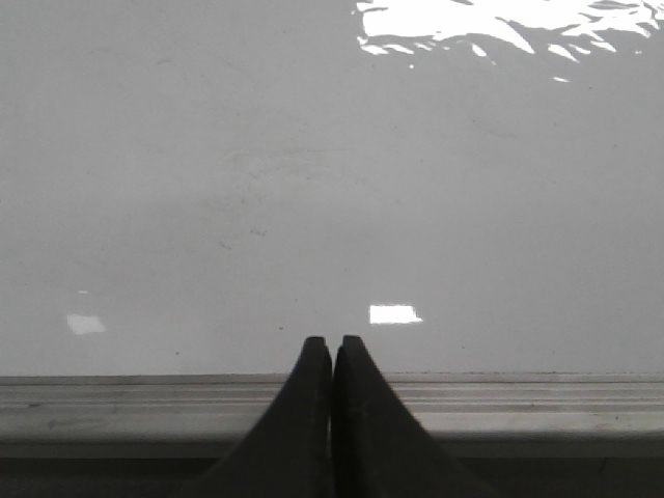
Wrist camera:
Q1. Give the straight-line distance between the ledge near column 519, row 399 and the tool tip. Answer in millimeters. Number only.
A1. 86

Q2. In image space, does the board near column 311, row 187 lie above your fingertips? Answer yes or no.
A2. Yes.

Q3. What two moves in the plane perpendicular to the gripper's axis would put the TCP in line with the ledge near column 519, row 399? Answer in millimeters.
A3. right 63; down 41

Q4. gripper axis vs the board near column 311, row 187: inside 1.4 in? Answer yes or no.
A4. Yes.

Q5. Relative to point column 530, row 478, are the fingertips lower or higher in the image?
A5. Higher.

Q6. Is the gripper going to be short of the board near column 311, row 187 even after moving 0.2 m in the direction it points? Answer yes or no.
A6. No.

